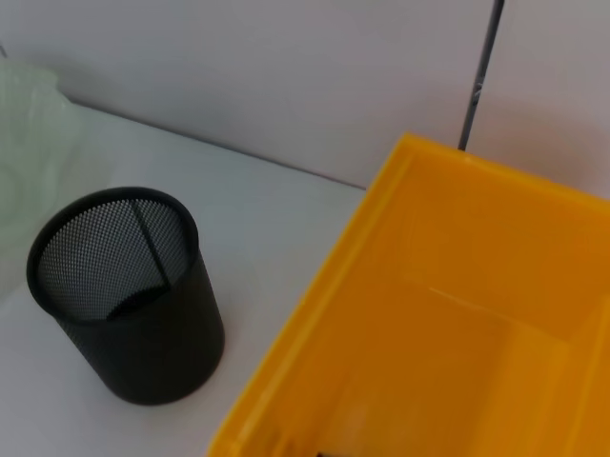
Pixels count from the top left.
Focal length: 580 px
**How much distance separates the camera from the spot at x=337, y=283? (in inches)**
10.3 inches

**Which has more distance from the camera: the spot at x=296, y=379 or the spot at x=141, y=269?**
the spot at x=141, y=269

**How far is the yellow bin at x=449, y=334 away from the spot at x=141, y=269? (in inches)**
7.8 inches

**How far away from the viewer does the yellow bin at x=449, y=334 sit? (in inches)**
14.5 inches

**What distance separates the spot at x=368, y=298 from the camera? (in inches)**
13.4 inches

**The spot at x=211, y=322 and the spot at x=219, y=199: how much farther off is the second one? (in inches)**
4.5 inches

